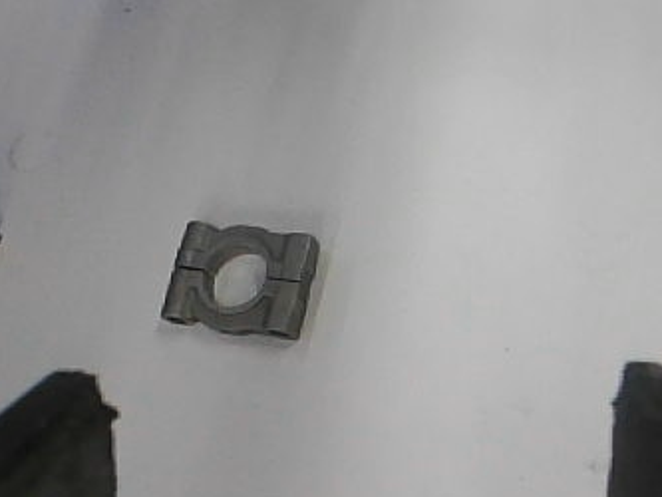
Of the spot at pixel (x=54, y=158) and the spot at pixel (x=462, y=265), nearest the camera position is the spot at pixel (x=462, y=265).
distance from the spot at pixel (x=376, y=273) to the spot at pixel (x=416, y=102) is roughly 0.07 m
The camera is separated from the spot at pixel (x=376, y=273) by 0.35 m.
